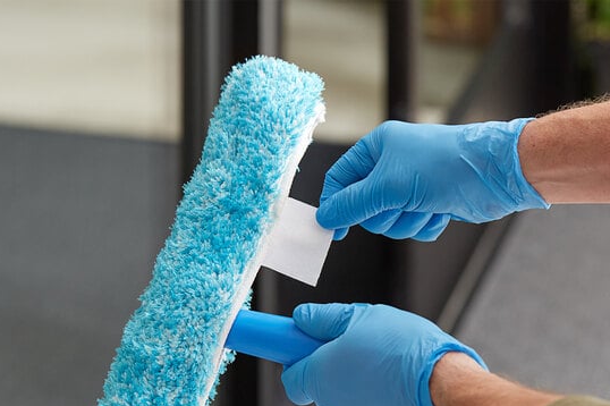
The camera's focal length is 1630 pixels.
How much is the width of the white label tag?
Around 4.8 cm.
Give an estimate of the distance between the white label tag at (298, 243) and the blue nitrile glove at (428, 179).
Around 9.6 cm.
